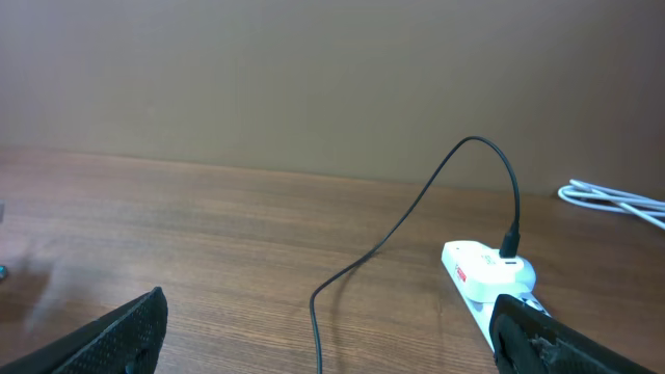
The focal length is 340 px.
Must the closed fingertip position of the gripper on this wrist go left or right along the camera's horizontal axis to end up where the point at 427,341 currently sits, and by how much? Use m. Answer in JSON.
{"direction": "right", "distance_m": 0.091}

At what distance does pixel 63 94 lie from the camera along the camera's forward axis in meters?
0.660

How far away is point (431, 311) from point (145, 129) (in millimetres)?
617

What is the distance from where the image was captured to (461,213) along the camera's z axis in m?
0.527

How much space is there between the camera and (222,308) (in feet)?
1.106

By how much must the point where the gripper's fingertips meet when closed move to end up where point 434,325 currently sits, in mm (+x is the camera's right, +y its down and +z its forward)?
(102, 100, 230)

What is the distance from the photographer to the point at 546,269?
1.340 feet

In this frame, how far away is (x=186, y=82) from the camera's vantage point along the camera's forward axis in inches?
24.02

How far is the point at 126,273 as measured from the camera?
377 millimetres

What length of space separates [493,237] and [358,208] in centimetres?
19.6

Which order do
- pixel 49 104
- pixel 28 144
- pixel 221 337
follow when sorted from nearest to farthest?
pixel 221 337 → pixel 49 104 → pixel 28 144

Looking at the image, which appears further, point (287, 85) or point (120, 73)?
point (120, 73)

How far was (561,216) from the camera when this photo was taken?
0.527m

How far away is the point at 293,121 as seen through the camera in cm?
61.0

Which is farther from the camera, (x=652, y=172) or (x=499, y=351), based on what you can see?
(x=652, y=172)

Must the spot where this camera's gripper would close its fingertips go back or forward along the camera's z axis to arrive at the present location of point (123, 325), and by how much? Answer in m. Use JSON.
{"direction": "back", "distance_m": 0.020}

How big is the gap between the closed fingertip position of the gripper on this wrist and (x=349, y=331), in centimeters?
24.4

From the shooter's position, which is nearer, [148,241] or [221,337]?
[221,337]

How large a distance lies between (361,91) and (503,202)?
0.303 m

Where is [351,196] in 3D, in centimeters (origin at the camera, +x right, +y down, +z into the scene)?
(3.8, 1.8, 56.8)

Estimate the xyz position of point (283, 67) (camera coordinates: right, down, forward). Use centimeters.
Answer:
(-7.8, -20.2, 57.1)

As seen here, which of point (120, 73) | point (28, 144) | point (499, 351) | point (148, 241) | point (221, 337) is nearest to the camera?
point (499, 351)

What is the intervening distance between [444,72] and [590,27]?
205mm

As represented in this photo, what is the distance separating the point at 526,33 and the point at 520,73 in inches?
2.21

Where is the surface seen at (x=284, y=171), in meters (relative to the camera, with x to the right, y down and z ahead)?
(-0.087, -0.027, 0.650)

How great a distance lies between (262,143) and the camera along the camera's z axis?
2.096ft

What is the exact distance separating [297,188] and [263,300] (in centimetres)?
26.5
